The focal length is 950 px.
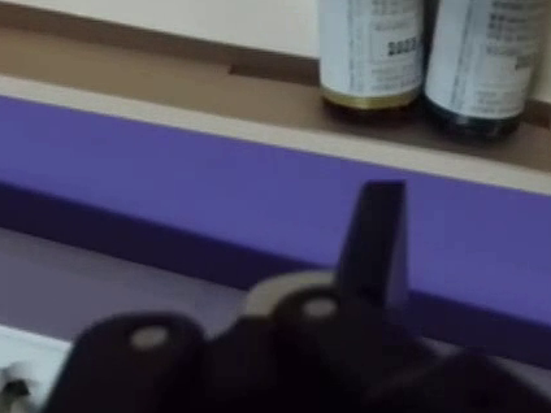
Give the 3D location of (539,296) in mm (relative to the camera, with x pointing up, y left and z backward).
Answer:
(-26, -72, -258)

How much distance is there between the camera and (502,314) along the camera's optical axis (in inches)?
10.37

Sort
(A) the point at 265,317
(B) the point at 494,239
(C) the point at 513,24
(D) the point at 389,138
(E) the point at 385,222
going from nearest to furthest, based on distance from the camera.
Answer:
(A) the point at 265,317, (E) the point at 385,222, (C) the point at 513,24, (D) the point at 389,138, (B) the point at 494,239

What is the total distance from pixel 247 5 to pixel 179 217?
6.4 centimetres

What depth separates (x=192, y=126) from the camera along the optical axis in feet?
0.767

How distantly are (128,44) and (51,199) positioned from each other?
52mm

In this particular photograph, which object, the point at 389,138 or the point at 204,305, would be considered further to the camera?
the point at 204,305

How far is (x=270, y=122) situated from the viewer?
0.229 meters

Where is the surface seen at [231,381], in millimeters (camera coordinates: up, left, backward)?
(-20, 4, -116)

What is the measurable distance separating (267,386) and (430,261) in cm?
14.9

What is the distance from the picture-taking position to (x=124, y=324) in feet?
0.380

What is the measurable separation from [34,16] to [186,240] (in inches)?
2.76

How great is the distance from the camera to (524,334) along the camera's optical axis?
26.5 cm

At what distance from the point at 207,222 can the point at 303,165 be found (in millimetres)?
33

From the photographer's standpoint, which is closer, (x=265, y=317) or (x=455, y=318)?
(x=265, y=317)

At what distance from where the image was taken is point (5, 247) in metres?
0.277

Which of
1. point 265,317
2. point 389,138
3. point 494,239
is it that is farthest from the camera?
point 494,239

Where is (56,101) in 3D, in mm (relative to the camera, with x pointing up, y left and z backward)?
(25, 49, -236)

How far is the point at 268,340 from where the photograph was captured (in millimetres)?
118

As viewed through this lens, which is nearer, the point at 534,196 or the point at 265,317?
the point at 265,317

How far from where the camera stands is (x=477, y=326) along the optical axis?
26.7cm

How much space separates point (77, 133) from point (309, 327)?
162 millimetres

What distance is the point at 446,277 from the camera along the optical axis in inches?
10.27
